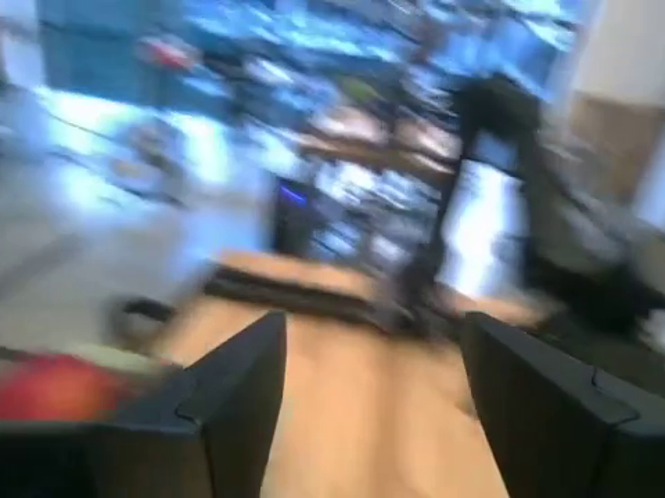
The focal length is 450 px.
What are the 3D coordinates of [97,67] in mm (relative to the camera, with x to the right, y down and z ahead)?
(-2101, -1630, 4039)

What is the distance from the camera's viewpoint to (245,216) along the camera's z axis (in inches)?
134.09

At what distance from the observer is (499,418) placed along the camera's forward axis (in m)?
0.086

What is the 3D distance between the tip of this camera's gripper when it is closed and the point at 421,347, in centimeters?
66.2

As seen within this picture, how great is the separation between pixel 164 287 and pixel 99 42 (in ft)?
9.147

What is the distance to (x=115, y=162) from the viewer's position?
11.354 ft

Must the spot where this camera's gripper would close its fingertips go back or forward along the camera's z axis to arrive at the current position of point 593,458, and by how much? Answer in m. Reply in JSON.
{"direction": "back", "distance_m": 0.049}

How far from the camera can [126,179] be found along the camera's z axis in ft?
11.363

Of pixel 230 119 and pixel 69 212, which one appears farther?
pixel 230 119

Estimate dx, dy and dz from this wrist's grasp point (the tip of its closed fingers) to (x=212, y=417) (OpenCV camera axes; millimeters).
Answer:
(-28, 2, -50)

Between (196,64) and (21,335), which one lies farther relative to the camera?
(196,64)

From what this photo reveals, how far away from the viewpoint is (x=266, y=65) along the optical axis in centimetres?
394.5

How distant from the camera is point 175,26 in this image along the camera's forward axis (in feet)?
12.759

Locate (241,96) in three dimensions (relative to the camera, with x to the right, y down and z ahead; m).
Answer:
(-0.820, -1.384, 4.083)

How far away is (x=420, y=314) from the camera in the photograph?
2.478ft

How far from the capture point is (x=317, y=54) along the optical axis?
3.814 meters

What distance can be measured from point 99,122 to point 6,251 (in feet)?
5.449

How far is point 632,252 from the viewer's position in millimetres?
359

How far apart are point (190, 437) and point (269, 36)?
4.245 m

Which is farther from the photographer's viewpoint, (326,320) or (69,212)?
(69,212)

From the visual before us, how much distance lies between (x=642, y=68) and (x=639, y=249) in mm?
3813

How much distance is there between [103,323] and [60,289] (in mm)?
397

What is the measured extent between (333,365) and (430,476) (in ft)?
0.702

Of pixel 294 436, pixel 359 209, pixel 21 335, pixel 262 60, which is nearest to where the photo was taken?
pixel 294 436

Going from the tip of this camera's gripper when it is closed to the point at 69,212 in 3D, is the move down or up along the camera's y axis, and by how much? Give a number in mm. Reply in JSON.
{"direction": "up", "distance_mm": 270}

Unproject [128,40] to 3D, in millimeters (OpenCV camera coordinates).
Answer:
(-1790, -1827, 3953)

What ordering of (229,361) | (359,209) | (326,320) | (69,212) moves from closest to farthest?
1. (229,361)
2. (326,320)
3. (359,209)
4. (69,212)
